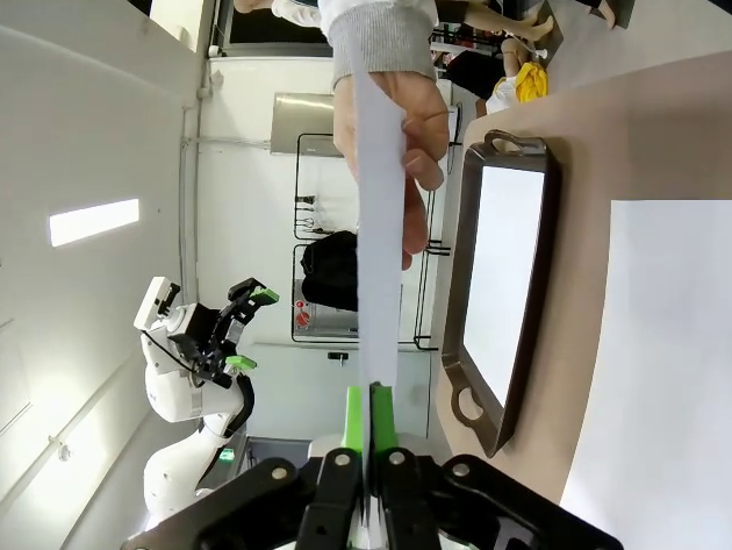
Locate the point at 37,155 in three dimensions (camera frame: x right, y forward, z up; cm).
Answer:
(-177.8, 169.7, 66.5)

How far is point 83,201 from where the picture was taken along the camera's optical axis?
87.49 inches

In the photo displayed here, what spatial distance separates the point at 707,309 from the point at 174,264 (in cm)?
425.2

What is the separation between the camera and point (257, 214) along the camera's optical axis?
4.384 metres

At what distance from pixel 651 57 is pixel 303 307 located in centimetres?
410.1

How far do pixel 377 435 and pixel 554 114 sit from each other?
0.415m

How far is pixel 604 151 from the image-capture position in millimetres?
317

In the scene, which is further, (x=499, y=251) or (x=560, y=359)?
(x=499, y=251)

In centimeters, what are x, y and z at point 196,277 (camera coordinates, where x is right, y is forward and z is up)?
(-192.0, 449.3, -1.8)

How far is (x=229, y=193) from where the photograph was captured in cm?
433.6

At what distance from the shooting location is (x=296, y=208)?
14.333ft

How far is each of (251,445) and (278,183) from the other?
10.633 ft

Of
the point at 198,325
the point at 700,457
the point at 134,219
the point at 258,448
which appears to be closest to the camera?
the point at 700,457

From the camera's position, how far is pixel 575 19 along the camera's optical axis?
5.468 feet

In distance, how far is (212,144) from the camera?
4.233 m

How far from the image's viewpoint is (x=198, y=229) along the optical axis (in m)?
4.400

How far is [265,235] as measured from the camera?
14.527 ft

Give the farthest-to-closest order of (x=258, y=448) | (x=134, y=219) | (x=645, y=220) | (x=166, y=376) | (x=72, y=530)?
(x=258, y=448), (x=134, y=219), (x=72, y=530), (x=166, y=376), (x=645, y=220)

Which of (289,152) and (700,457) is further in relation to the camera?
(289,152)

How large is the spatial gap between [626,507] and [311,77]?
4581mm

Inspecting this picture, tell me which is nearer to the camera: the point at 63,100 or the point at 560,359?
the point at 560,359

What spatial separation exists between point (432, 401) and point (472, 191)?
14.251 feet

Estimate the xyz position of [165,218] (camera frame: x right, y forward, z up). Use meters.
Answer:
(-1.885, 3.610, 0.546)
